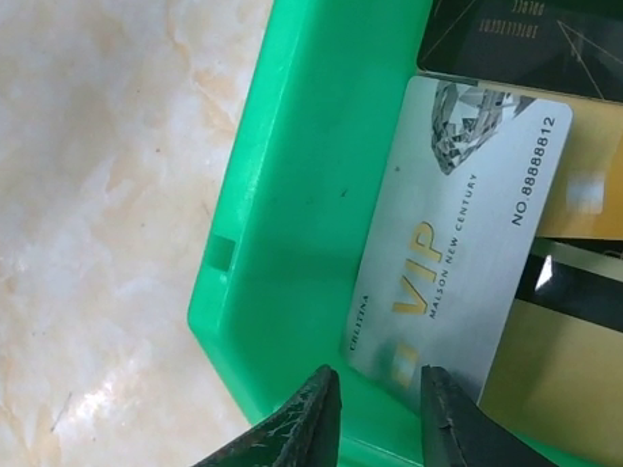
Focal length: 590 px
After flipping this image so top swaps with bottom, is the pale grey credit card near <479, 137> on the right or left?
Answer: right
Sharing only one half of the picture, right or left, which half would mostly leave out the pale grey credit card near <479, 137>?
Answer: left
